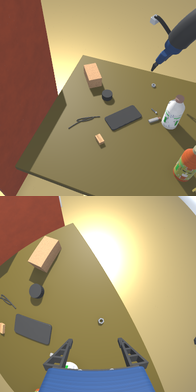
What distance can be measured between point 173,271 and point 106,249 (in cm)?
93.6

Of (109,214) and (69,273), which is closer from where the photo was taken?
(69,273)

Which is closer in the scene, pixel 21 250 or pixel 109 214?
pixel 21 250

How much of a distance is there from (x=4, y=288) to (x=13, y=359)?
286mm

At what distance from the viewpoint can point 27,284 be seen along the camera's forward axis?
0.313 meters

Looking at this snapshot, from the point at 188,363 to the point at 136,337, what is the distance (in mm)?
1811

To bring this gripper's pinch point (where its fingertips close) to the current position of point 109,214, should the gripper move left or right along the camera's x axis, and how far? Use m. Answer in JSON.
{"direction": "right", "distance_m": 0.171}

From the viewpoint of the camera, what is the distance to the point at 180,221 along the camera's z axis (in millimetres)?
1389

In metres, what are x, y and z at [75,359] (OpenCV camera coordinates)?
(-0.073, 0.219, 0.299)

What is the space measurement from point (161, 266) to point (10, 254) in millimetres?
1511

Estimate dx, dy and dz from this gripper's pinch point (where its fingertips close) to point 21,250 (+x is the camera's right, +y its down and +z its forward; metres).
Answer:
(-0.301, -0.252, 0.160)

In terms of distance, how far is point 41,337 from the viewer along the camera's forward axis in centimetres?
28.9

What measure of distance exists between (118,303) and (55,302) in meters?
0.202

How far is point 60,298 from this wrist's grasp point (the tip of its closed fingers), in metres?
0.203

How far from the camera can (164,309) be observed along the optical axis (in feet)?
3.453

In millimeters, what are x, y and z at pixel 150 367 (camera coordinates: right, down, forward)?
(215, 295, 321)

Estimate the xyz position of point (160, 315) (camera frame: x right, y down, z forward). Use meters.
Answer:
(0.702, 0.238, 1.037)

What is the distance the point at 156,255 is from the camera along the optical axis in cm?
113.7

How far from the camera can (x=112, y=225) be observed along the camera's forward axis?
1.124 m

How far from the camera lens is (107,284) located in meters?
0.344

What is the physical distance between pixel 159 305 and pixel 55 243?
1158 mm

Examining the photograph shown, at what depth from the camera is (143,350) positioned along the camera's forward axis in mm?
328

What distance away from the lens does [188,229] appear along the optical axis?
4.581 ft
